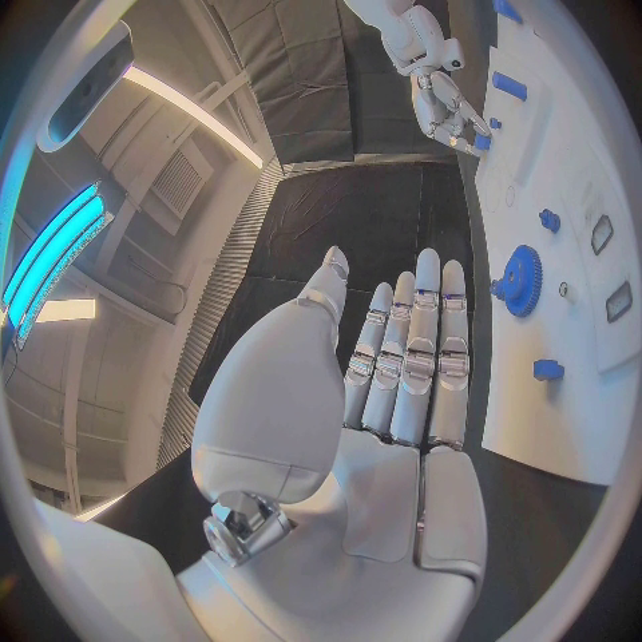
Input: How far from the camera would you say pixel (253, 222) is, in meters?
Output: Around 1.374 meters
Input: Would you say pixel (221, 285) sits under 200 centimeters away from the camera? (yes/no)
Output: Yes
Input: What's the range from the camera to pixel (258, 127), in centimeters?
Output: Around 200.1 centimeters
